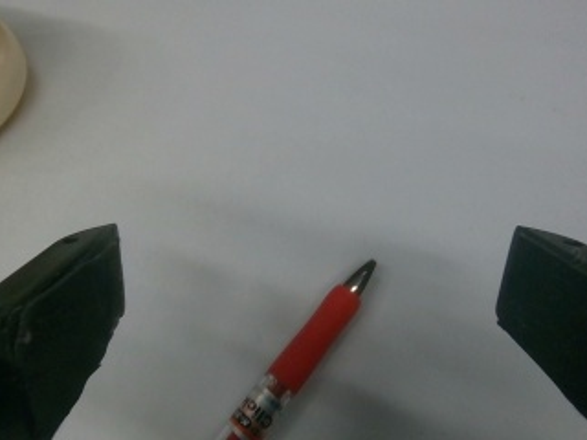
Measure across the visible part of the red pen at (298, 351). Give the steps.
True size ≈ 1.1 cm
Endpoints: (288, 344), (316, 365)
Apparent size = √((316 − 288)² + (365 − 344)²) = 35 px
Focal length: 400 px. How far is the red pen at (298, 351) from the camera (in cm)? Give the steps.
Distance from the camera = focal length × true size / apparent size = 400 × 1.1 / 35 = 12.6 cm
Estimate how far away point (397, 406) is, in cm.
13.2
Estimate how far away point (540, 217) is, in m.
0.16
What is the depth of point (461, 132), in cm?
18.6
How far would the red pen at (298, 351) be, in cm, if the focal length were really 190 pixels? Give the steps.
Distance from the camera = focal length × true size / apparent size = 190 × 1.1 / 35 = 6.0 cm
